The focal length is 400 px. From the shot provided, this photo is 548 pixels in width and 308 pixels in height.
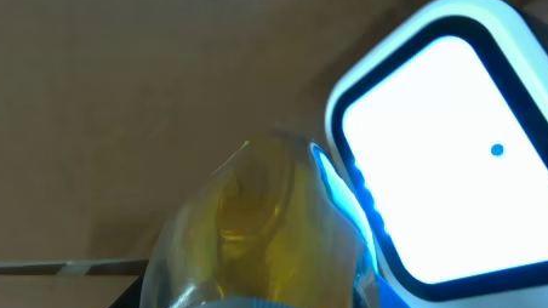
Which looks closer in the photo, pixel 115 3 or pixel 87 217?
pixel 115 3

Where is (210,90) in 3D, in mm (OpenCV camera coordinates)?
(-37, -37, 226)

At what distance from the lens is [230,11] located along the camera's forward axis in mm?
176

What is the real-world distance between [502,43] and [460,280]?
7.8cm

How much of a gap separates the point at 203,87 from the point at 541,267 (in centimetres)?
17.3

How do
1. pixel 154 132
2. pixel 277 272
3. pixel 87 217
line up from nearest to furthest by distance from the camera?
pixel 277 272, pixel 154 132, pixel 87 217

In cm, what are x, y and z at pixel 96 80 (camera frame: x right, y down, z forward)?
(-9.5, -3.9, 20.5)

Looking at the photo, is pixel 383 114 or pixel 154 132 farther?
pixel 154 132

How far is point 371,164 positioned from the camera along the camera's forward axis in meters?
0.161

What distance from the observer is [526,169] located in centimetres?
11.7

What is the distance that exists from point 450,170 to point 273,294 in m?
0.089

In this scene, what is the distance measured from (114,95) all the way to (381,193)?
0.502 feet

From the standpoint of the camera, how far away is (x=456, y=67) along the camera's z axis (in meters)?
0.129

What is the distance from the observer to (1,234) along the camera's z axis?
42.8 cm

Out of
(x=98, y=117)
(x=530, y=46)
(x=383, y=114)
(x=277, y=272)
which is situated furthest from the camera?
(x=98, y=117)

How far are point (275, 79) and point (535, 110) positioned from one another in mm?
137

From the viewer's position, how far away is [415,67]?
14.1 cm

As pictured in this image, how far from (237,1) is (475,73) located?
0.102m

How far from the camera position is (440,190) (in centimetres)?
13.9

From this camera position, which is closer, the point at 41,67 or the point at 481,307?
the point at 481,307

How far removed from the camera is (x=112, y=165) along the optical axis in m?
0.295

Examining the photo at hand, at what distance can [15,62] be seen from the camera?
0.605 ft

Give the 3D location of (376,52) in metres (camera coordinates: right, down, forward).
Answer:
(0.040, -0.040, 0.155)
